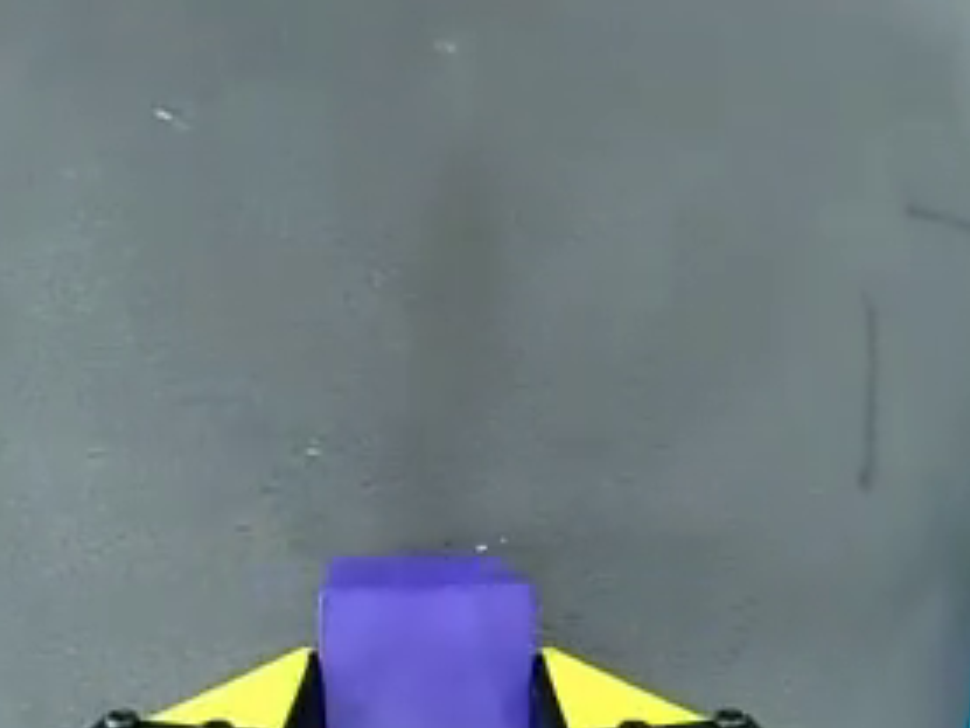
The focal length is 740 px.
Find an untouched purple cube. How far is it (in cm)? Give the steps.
Position in the image: (425, 642)
Endpoints: (323, 666), (530, 666)
Apparent span = 530 - 323 = 207 px
True span ≈ 3.0 cm
Depth = focal length · true span / apparent span = 740 · 3.0 / 207 = 10.7 cm
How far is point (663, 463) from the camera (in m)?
0.143
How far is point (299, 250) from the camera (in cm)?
14.5
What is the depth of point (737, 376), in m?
0.145
